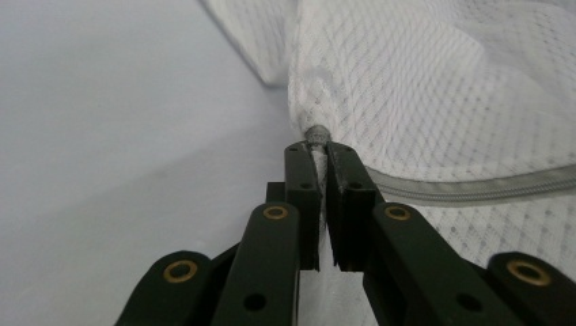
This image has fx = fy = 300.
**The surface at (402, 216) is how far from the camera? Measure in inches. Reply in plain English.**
The image puts the surface at (402, 216) at a depth of 2.9 inches.

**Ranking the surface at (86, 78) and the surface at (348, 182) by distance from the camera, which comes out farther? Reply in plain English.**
Out of the surface at (86, 78) and the surface at (348, 182), the one further from the camera is the surface at (86, 78).

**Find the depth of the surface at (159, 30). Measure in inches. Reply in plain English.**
Measured from the camera, the surface at (159, 30) is 5.6 inches away.

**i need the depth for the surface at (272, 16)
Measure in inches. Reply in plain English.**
The surface at (272, 16) sits 6.7 inches from the camera.

